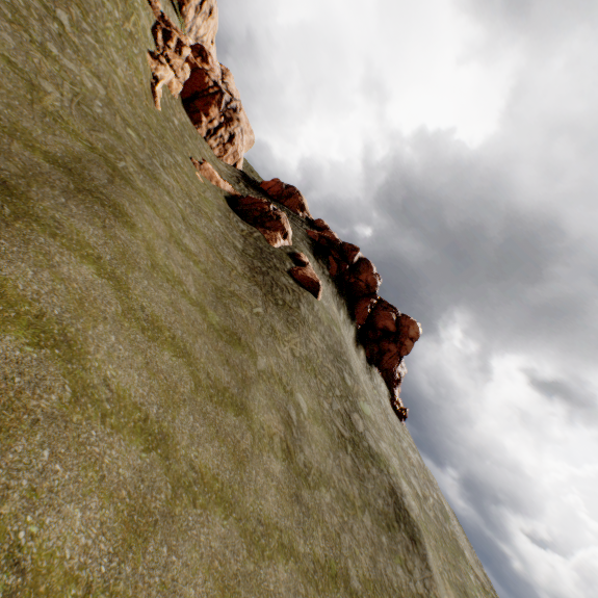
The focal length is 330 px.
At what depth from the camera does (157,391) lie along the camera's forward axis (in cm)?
826

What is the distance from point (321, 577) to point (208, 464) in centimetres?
610

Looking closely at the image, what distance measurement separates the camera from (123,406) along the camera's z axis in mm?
6976

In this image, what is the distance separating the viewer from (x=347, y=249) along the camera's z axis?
36.0 meters

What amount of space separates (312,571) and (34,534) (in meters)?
9.29

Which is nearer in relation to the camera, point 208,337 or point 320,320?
point 208,337

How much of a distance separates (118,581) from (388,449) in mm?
19651

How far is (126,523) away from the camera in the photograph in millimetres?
5842

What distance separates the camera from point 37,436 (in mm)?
4998

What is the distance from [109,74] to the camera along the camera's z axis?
18068 millimetres

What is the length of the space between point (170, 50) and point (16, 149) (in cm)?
2508

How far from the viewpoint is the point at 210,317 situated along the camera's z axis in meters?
13.4

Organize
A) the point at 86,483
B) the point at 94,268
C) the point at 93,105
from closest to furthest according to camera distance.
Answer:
the point at 86,483 < the point at 94,268 < the point at 93,105

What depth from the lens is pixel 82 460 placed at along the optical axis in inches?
217

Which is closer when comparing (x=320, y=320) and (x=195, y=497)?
(x=195, y=497)

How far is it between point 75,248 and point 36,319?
2745 millimetres

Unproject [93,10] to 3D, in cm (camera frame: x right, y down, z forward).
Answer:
(-1164, -1630, 1894)

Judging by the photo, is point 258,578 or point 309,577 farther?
point 309,577

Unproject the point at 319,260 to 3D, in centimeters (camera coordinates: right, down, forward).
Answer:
(206, -377, 3260)

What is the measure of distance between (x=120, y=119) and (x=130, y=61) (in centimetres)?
781

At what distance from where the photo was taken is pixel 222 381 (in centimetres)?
1150

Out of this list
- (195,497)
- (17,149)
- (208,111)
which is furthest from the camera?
(208,111)

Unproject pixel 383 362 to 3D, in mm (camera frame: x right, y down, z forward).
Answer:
(10441, 7843, 41052)
